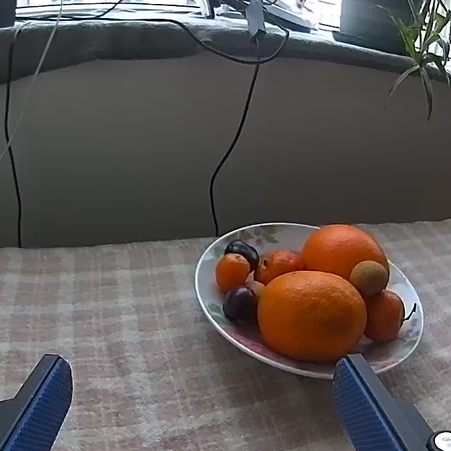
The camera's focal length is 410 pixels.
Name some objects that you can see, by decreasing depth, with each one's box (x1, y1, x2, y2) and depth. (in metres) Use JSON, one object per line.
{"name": "large orange fruit", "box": [301, 224, 388, 280], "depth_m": 0.296}
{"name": "white floral plate", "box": [195, 223, 424, 379], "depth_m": 0.256}
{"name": "large orange fruit", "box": [257, 271, 367, 363], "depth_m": 0.233}

